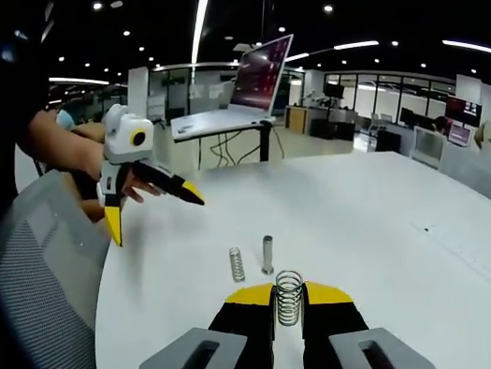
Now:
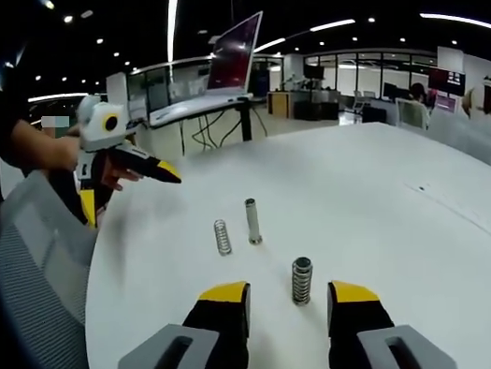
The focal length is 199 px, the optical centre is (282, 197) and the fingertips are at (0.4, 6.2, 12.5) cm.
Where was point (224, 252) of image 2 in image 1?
[237, 278]
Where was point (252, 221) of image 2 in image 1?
[267, 255]
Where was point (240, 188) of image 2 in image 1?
[256, 215]
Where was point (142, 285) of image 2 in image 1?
[158, 300]
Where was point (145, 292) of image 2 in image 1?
[161, 307]
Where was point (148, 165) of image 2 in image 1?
[172, 183]
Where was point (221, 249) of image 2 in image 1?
[235, 276]
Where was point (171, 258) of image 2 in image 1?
[187, 277]
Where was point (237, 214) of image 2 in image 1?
[250, 240]
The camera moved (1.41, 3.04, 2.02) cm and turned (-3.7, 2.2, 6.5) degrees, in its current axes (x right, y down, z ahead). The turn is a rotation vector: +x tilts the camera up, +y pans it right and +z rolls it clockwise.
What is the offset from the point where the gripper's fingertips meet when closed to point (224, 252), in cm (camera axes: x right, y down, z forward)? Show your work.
Same point in image 1: (237, 278)
Lens distortion: too large to triangulate
Estimated depth ≈ 21.8 cm
Right of the camera ≈ -6.7 cm
Down from the camera ≈ 6.4 cm
From the fingertips = (right, down, depth) - fingertips = (-6.7, 6.4, 21.8) - (0.4, 6.2, 12.5) = (-7.1, 0.2, 9.3) cm
Between the fingers? no
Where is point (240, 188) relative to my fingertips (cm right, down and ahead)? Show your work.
Same point in image 1: (256, 215)
Lens distortion: small
With the camera's turn undone = (256, 215) rotated by (3.7, -2.2, -6.5) degrees = (250, 205)
Shift in y = 205 - 188 = 17 px
Pixels from centre = 205 - 197 = 8 px
Depth = (focal length · move down - pixels from centre · move ahead) / shift = (199 · 3.04 - 8 · 2.02) / 17 = (604.96 - 16.16) / 17 = 588.8 / 17 = 34.6 cm
Right of the camera = (x - centre x) · depth / focal length = (240 - 282) · 34.6 / 199 = -7.3 cm
Down from the camera = (y - centre y) · depth / focal length = (188 - 197) · 34.6 / 199 = -1.6 cm
From the fingertips = (right, down, depth) - fingertips = (-7.3, -1.6, 34.6) - (0.4, 6.2, 12.5) = (-7.7, -7.8, 22.1) cm
Between the fingers? no
